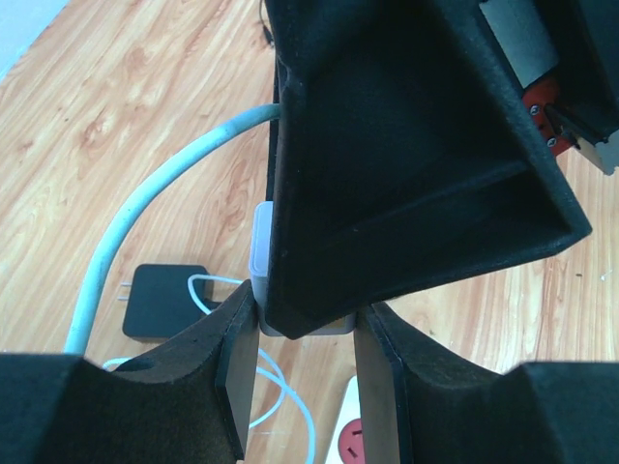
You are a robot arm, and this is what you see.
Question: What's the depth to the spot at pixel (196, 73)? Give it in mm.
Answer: Roughly 496 millimeters

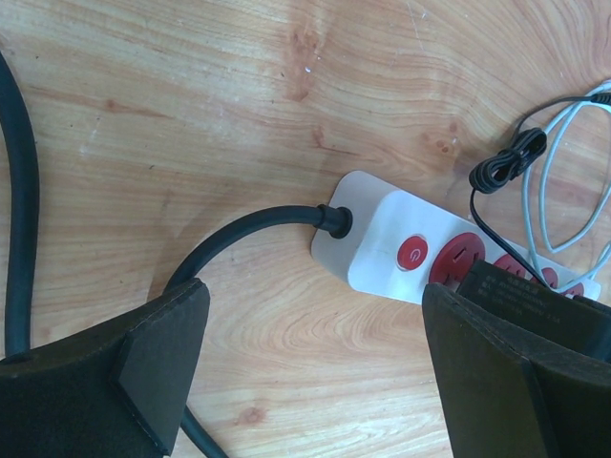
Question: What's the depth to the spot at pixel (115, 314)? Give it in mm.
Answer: Roughly 154 millimeters

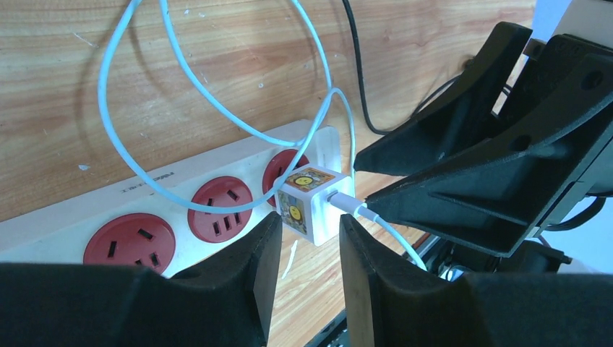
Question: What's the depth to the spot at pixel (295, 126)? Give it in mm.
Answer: Roughly 211 millimeters

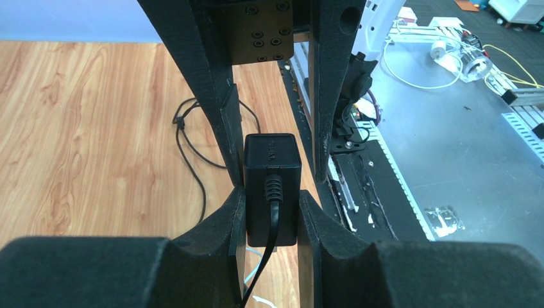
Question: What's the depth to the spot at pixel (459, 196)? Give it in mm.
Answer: Roughly 484 millimeters

